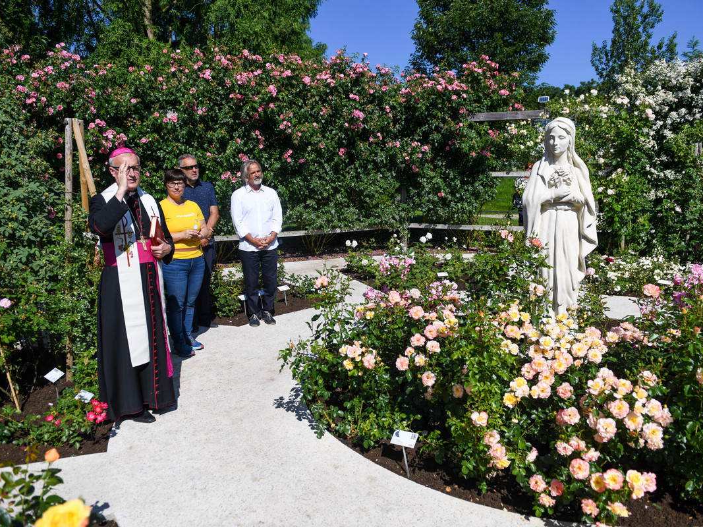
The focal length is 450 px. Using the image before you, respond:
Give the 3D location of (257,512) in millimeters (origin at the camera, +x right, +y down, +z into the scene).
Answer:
(-464, 1238, 2278)

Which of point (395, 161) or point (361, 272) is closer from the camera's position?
point (361, 272)

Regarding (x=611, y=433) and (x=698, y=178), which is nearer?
(x=611, y=433)

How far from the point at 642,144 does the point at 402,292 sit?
21.6 feet

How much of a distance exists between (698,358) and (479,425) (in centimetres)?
111

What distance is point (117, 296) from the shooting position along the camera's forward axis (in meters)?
3.01

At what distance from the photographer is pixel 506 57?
23203 mm

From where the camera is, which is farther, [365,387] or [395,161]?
[395,161]

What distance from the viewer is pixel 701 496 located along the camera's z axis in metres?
2.17

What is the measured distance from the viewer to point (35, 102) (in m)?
6.59

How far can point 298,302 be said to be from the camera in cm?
582

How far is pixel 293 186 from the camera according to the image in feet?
27.6

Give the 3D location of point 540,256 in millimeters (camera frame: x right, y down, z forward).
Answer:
(1329, -48, 3156)

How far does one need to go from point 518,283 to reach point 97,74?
23.4ft

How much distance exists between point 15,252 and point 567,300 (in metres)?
4.39

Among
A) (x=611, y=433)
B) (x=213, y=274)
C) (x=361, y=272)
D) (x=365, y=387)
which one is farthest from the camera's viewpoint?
(x=361, y=272)

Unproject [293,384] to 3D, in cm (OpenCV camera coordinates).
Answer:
(-46, 97, 367)

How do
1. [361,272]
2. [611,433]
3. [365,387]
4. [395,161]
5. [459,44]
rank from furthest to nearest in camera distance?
[459,44] → [395,161] → [361,272] → [365,387] → [611,433]

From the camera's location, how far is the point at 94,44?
51.1ft

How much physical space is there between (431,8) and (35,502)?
2829 centimetres

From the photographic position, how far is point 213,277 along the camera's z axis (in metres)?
5.51

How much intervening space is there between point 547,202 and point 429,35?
78.3ft

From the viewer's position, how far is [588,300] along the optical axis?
14.8 ft
